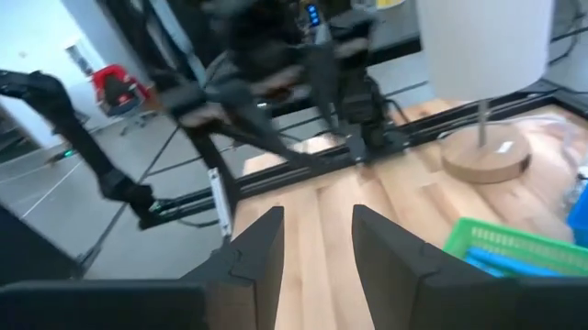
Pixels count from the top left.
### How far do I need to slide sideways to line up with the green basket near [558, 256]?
30.4 cm right

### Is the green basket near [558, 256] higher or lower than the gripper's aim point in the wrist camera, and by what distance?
16.5 cm down

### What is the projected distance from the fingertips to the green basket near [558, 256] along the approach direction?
Approximately 19.3 cm

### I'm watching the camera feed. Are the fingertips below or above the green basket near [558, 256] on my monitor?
Above

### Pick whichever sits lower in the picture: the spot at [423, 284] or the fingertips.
The spot at [423, 284]

